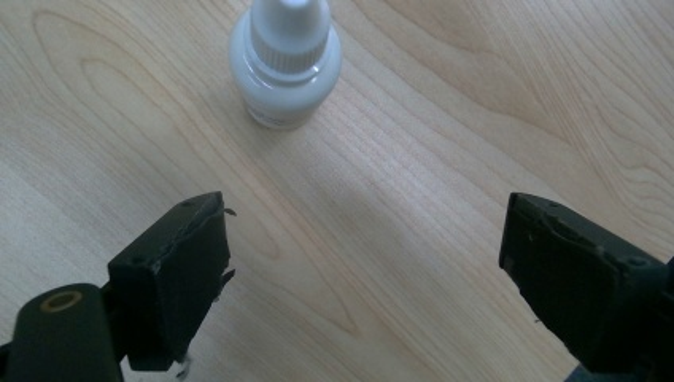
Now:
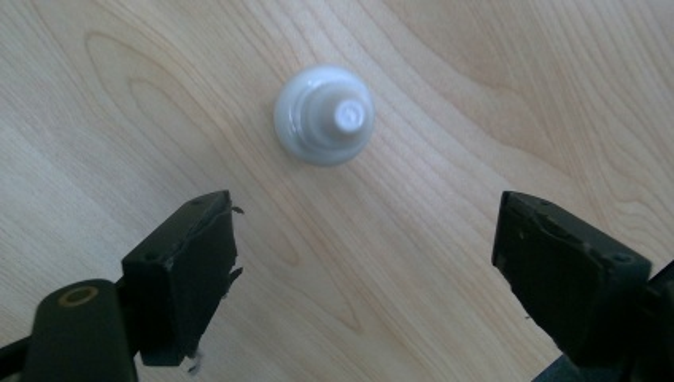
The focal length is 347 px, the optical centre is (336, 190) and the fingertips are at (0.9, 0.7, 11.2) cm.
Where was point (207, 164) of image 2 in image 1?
[171, 148]
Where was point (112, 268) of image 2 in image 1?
[63, 272]
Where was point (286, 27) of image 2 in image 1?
out of view
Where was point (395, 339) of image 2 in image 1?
[397, 341]
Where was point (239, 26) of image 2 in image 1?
out of view
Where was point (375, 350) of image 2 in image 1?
[376, 356]
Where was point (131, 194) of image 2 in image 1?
[86, 186]
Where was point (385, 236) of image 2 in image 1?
[374, 219]
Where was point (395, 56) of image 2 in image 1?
[367, 25]
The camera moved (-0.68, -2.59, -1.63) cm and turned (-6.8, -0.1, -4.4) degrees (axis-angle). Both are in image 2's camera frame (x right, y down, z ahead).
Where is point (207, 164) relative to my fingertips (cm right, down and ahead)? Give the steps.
In image 1: (171, 148)
Lens distortion: small
Corrected for the turn = (171, 148) rotated by (6.8, 0.1, 4.4) degrees = (173, 93)
Parallax in y = 93 - 164 = -71 px
Pixels from centre = 93 - 190 = -97 px
Depth = (focal length * move down - pixels from centre * move ahead) / parallax = (347 * (-2.59) - (-97) * (-1.63)) / (-71) = (-898.73 - 158.11) / (-71) = -1056.84 / (-71) = 14.9 cm
Right of the camera = (x - centre x) * depth / focal length = (207 - 336) * 14.9 / 347 = -5.5 cm
Down from the camera = (y - centre y) * depth / focal length = (164 - 190) * 14.9 / 347 = -1.1 cm
From the fingertips = (right, down, depth) - fingertips = (-5.5, -1.1, 14.9) - (0.9, 0.7, 11.2) = (-6.4, -1.8, 3.7) cm
Would closing now pinch that exact spot? no
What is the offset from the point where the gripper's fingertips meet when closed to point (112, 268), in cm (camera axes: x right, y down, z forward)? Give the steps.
In image 1: (63, 272)
Lens distortion: small
Corrected for the turn = (63, 272) rotated by (6.8, 0.1, 4.4) degrees = (65, 209)
Parallax in y = 209 - 268 = -59 px
Pixels from centre = 209 - 190 = 19 px
Depth = (focal length * move down - pixels from centre * move ahead) / parallax = (347 * (-2.59) - 19 * (-1.63)) / (-59) = (-898.73 - (-30.97)) / (-59) = -867.76 / (-59) = 14.7 cm
Right of the camera = (x - centre x) * depth / focal length = (112 - 336) * 14.7 / 347 = -9.5 cm
Down from the camera = (y - centre y) * depth / focal length = (268 - 190) * 14.7 / 347 = 3.3 cm
From the fingertips = (right, down, depth) - fingertips = (-9.5, 3.3, 14.7) - (0.9, 0.7, 11.2) = (-10.4, 2.6, 3.5) cm
Would closing now pinch that exact spot? no
